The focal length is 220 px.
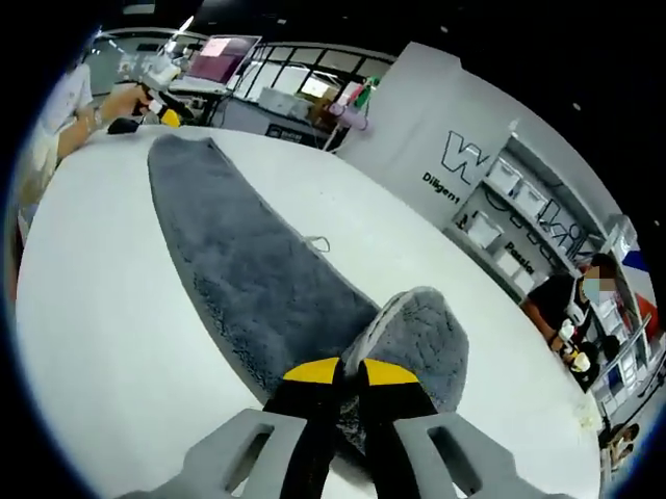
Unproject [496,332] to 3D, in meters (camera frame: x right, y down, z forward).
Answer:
(0.361, 0.174, 0.413)

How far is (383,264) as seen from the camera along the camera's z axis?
0.37 m

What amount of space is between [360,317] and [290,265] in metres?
0.10

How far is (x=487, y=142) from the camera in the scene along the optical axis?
1.91 meters

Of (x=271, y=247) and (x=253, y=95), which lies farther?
(x=253, y=95)

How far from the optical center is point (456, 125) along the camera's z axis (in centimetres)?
203.2

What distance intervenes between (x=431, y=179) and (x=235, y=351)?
2.71 metres

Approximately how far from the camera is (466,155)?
6.860 ft

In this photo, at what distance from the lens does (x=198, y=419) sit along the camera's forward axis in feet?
0.28

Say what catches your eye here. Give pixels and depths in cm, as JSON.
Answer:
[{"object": "towel", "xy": [250, 270], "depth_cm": 20.0}]

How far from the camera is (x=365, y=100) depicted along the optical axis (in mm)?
2030

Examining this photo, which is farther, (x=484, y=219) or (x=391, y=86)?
(x=391, y=86)

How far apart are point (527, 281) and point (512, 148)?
1380 millimetres

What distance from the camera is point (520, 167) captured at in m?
1.74

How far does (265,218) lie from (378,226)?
0.30 metres

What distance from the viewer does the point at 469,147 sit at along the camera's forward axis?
6.703ft

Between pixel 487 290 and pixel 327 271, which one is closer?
pixel 327 271

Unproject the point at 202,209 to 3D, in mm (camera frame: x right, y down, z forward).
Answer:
(-173, -60, 222)
